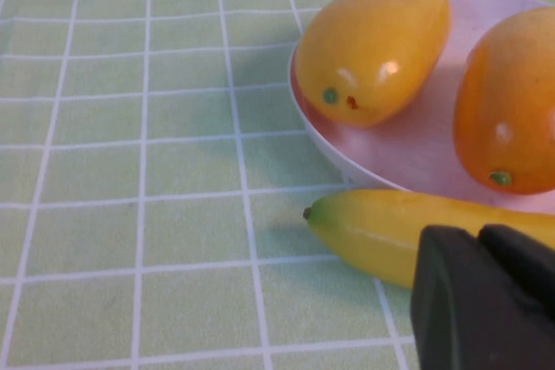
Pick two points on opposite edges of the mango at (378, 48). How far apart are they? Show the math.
Actual span ≈ 5.8 cm
Edges: (322, 8), (424, 81)
Apparent span = √((424 - 322)² + (81 - 8)²) = 125 px
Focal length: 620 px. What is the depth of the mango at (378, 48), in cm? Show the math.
Distance from the camera = focal length × actual span / apparent span = 620 × 5.8 / 125 = 28.8 cm
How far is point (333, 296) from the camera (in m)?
0.244
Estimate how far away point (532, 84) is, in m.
0.241
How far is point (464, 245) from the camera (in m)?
0.101
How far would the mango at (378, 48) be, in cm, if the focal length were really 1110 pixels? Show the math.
Distance from the camera = focal length × actual span / apparent span = 1110 × 5.8 / 125 = 51.5 cm
